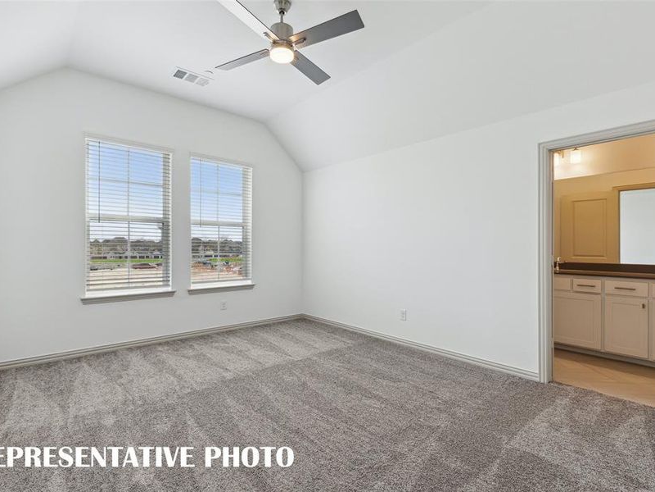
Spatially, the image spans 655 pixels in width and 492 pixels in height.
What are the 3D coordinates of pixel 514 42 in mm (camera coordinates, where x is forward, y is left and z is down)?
(2833, -1498, -1634)

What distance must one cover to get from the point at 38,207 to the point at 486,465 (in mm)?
4419

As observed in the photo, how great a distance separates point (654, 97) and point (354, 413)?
10.6 feet

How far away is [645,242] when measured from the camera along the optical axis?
392 centimetres

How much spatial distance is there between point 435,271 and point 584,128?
1892 mm

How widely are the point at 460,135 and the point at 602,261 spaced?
2342mm

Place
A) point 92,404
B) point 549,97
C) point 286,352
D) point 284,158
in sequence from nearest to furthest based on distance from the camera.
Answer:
point 92,404 → point 549,97 → point 286,352 → point 284,158

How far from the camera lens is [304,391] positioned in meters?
2.90

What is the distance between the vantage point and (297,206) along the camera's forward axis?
579cm

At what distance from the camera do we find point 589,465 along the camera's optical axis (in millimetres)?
1995

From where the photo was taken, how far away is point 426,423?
2.40 meters

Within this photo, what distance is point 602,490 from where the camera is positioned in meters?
1.79

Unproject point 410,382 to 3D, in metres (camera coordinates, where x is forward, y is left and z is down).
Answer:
(3.14, -0.74, 1.23)

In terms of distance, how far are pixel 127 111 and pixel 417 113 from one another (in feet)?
11.1

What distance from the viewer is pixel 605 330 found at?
3839 millimetres

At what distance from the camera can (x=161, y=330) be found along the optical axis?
14.0ft

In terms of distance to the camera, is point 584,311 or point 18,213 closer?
point 18,213

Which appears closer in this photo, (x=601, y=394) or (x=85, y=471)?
(x=85, y=471)

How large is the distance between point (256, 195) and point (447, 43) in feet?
10.6

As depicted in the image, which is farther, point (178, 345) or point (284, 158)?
point (284, 158)

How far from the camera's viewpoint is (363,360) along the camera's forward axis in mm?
3731

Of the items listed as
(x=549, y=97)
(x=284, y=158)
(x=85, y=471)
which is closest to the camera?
(x=85, y=471)

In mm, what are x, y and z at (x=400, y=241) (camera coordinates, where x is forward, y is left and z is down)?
(4392, -918, -56)
